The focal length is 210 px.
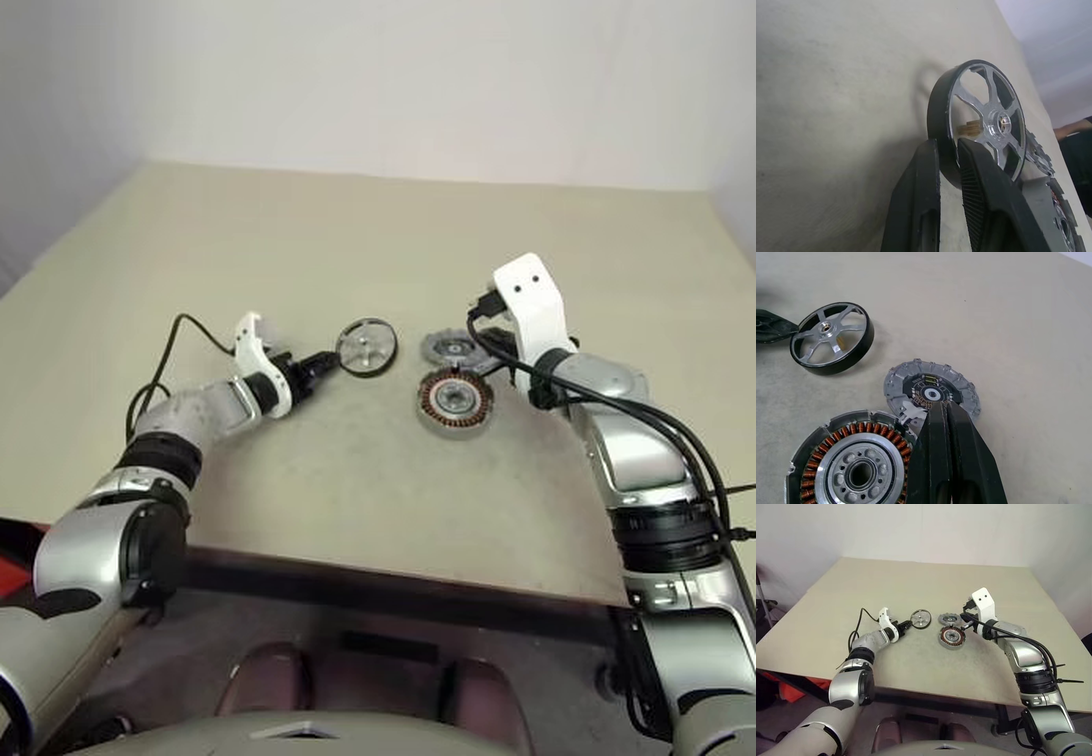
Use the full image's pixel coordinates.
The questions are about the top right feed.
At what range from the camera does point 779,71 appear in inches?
3.13

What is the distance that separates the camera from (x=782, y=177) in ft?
0.229

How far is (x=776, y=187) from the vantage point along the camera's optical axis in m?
0.068

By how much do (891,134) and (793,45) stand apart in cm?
6.1

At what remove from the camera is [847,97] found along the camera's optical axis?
0.100 meters

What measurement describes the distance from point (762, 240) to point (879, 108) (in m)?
0.072

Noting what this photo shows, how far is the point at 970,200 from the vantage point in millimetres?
74

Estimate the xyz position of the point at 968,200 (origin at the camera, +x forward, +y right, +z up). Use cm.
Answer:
(7.7, 1.6, -2.7)

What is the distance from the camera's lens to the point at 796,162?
74 mm

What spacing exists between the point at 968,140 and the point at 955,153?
0.48 inches

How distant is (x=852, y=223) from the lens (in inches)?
3.21

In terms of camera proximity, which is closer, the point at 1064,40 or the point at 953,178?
the point at 953,178

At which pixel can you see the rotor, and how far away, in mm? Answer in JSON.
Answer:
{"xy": [987, 117], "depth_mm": 132}

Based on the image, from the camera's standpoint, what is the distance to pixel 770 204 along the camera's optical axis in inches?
2.55

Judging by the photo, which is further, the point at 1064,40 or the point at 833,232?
the point at 1064,40

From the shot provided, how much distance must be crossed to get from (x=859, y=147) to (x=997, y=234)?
0.216ft

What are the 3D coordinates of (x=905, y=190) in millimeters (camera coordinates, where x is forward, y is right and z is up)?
(65, -6, -20)

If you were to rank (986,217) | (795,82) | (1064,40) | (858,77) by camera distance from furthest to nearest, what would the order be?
(1064,40)
(858,77)
(795,82)
(986,217)
